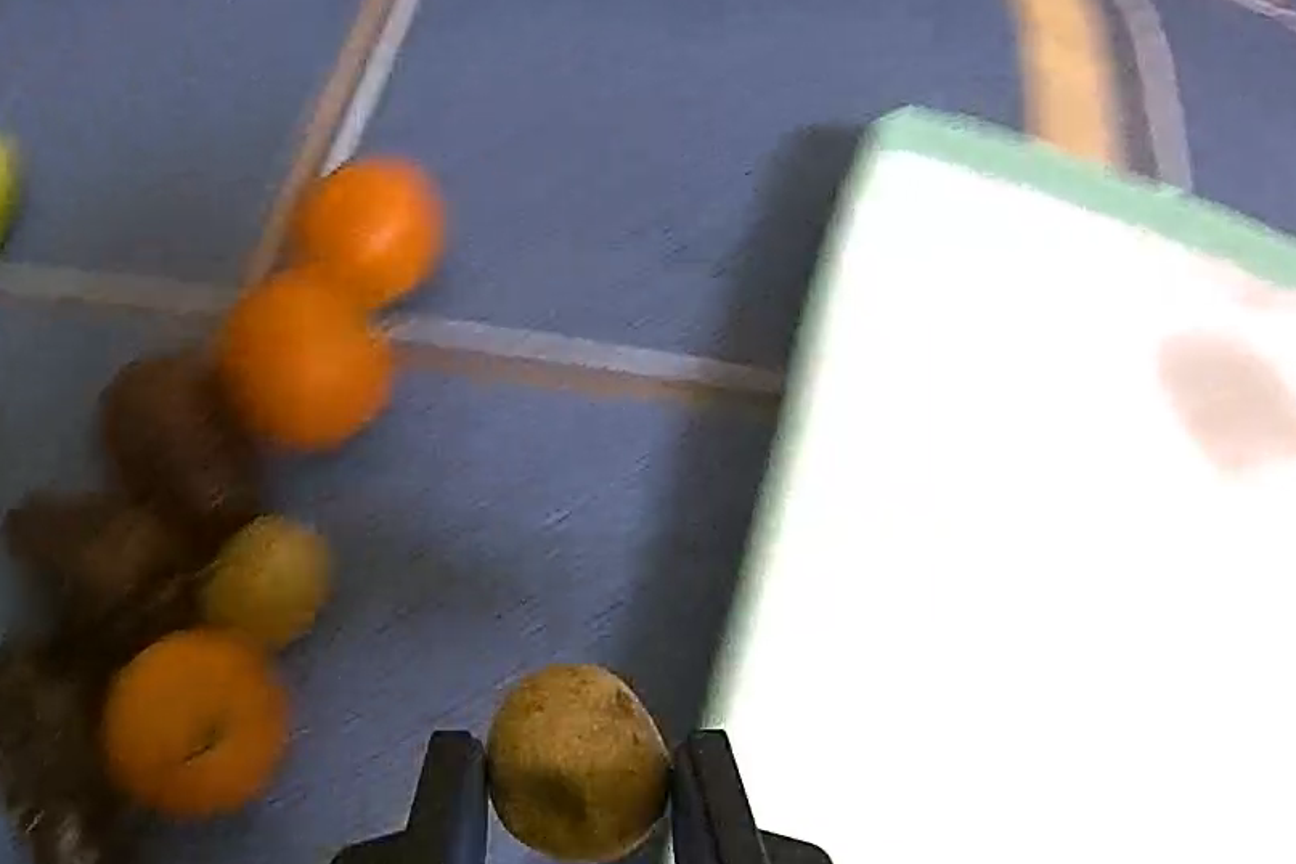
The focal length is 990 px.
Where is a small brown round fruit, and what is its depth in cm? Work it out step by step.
Pixel: (575, 749)
Endpoints: (576, 665), (576, 861)
Apparent size = 861 - 665 = 196 px
Actual size ~ 2.4 cm
Distance from the camera = focal length * actual size / apparent size = 990 * 2.4 / 196 = 12.1 cm
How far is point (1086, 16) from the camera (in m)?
0.260
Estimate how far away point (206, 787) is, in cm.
16.5
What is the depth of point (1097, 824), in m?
0.172
